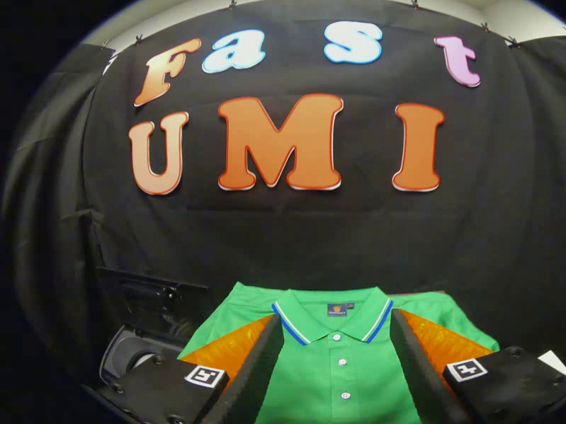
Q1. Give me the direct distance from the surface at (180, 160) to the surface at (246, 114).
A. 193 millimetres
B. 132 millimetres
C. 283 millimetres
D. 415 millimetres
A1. C

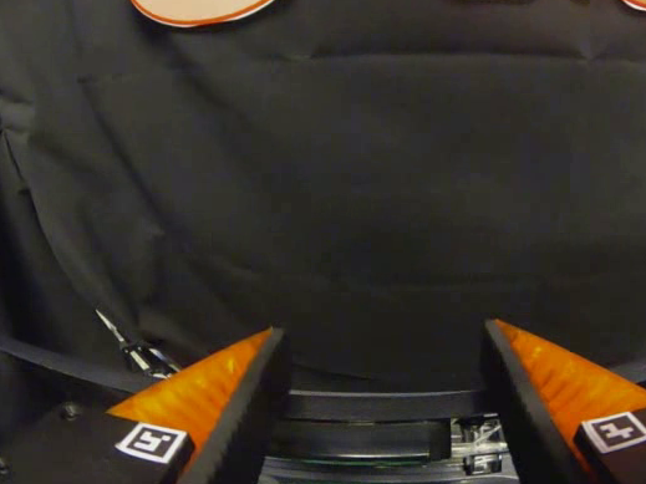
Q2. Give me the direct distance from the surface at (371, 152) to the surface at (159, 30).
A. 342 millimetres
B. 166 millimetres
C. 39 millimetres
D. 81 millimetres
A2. A

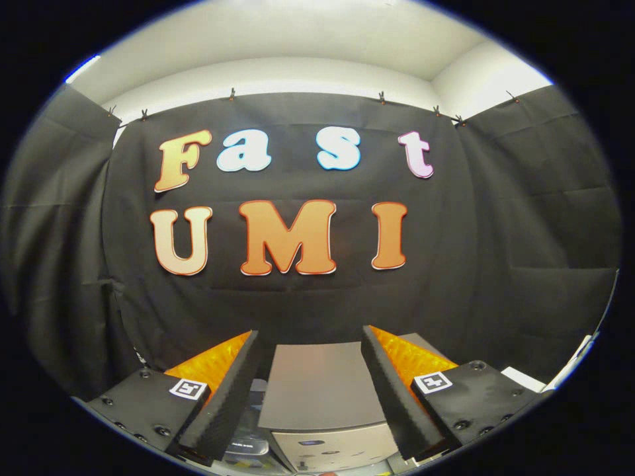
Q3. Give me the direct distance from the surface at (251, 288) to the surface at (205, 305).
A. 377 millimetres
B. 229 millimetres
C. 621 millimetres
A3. B

